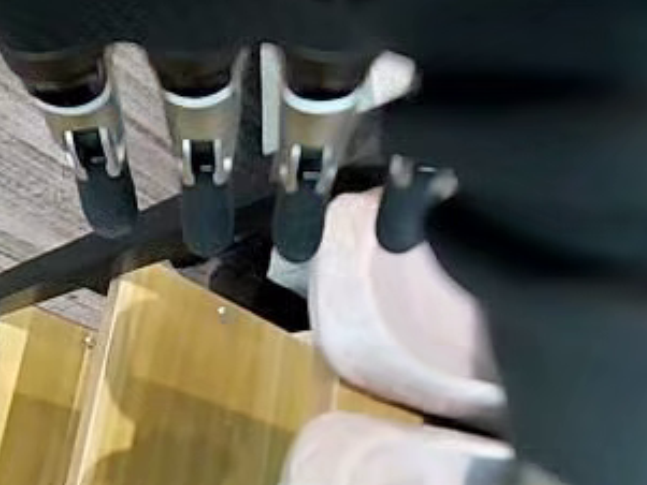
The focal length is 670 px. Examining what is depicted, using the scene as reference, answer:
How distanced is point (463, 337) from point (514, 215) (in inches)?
9.20

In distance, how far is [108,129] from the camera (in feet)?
0.463

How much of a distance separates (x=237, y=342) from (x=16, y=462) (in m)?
0.211

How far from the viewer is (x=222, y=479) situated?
41.5 centimetres

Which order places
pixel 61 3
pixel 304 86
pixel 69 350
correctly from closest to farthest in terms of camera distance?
pixel 61 3, pixel 304 86, pixel 69 350

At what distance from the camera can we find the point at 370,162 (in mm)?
271

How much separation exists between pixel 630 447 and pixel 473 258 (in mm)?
26

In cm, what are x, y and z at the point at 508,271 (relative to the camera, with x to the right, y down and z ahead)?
(1.9, 0.3, 6.9)

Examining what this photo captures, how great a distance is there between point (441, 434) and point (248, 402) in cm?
20.7

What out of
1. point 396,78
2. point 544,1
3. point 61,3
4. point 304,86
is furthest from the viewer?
point 396,78

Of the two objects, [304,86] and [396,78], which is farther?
[396,78]

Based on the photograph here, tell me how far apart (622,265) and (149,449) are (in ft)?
1.220

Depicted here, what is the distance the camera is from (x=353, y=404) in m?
0.270

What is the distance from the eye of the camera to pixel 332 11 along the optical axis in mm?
68

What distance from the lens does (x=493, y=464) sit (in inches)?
11.04

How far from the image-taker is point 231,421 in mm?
431

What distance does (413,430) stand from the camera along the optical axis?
25.6cm

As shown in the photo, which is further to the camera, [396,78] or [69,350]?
[69,350]

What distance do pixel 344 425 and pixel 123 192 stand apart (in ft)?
0.401

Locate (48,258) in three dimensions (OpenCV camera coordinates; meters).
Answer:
(-0.177, 0.011, 0.428)

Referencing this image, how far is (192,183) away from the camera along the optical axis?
16.7 cm

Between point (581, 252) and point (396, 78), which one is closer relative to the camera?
point (581, 252)

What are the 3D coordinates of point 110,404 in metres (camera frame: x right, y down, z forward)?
(-0.124, 0.095, 0.375)
